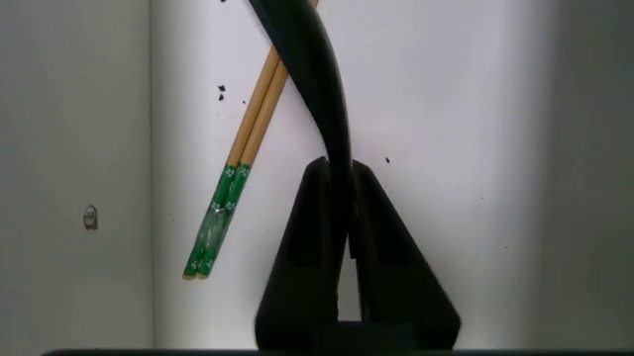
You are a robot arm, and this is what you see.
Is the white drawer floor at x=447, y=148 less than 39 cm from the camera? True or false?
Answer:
True.
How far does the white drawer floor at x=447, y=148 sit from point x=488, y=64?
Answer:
5.2 cm.
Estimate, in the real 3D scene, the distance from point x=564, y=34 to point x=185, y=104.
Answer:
22.0 cm.
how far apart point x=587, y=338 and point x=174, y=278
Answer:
25.4 cm.
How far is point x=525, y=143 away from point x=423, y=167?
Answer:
6.1 cm.
